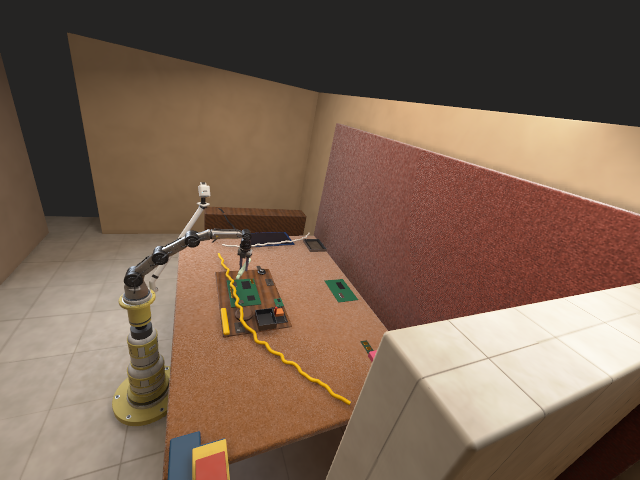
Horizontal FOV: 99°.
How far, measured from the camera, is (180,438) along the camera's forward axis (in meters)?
1.069

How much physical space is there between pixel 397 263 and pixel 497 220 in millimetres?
861

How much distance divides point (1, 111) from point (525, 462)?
14.177ft

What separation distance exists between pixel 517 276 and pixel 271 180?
3.410 meters

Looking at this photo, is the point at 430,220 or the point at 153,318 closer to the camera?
the point at 430,220

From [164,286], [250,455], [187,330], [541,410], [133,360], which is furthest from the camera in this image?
[164,286]

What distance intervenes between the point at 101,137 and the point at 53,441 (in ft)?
9.705

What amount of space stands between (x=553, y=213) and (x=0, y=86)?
4.492 meters

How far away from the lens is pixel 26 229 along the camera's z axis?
9.626 feet

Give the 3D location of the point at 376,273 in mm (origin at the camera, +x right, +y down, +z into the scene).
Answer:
(514, 305, 2477)

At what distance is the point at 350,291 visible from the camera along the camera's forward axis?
2206 mm

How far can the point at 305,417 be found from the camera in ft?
4.133

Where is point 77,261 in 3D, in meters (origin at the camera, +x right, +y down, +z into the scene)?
(-2.697, 0.239, 3.025)

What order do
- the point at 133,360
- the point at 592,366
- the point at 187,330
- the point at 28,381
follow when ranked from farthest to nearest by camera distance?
1. the point at 28,381
2. the point at 133,360
3. the point at 187,330
4. the point at 592,366

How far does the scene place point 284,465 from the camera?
1711mm

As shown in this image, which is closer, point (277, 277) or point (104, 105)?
point (277, 277)

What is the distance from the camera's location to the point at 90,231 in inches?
141.45

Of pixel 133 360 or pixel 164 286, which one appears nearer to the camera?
pixel 133 360

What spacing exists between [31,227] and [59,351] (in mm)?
1830

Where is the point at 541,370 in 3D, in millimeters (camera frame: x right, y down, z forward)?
(387, 228, 475)

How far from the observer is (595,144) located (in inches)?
46.76

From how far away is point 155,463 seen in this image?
1.598 m

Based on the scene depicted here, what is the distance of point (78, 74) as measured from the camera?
9.207 ft
